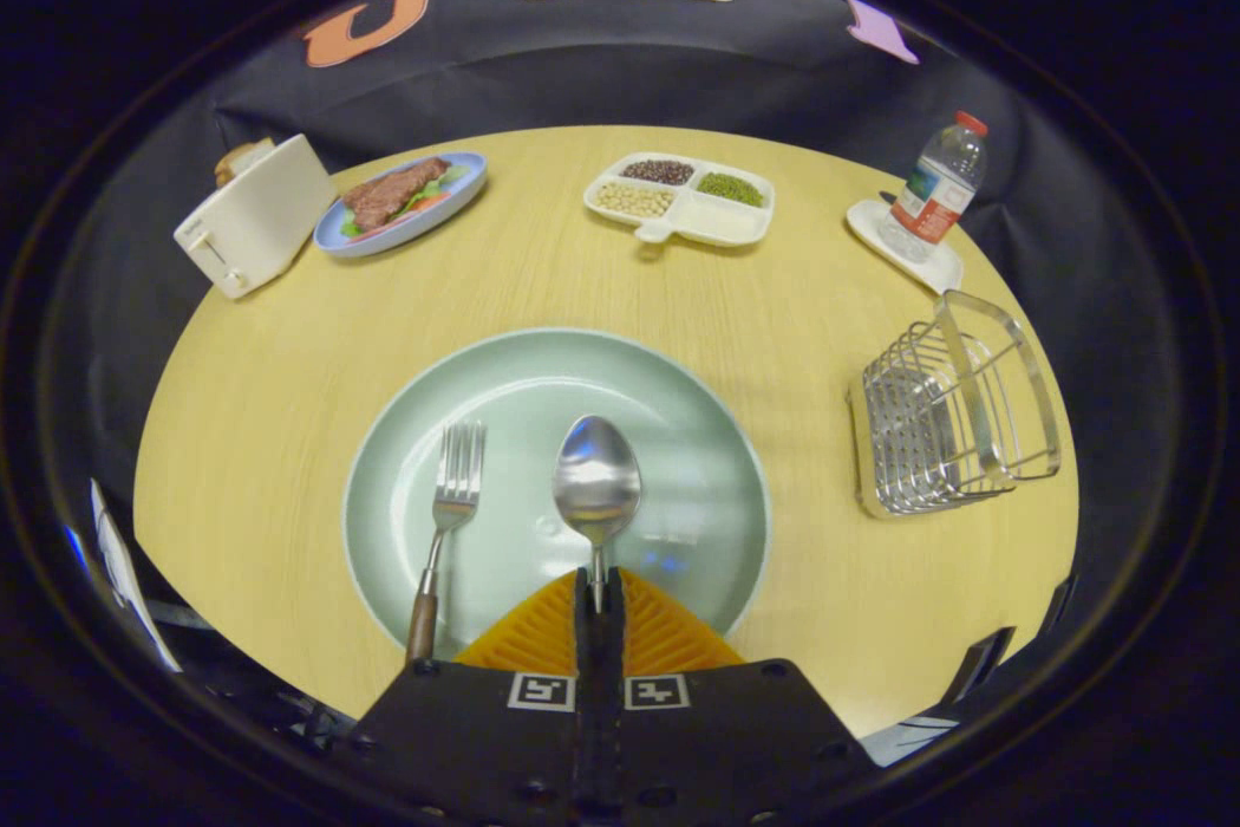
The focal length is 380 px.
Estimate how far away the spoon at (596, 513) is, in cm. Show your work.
Actual span: about 3.4 cm
Edges: (554, 499), (627, 524)
Apparent span = sqrt((627 - 554)^2 + (524 - 499)^2) = 77 px
Distance = focal length * actual span / apparent span = 380 * 3.4 / 77 = 16.8 cm
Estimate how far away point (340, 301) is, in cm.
25.5
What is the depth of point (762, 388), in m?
0.21
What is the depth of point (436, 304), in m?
0.25
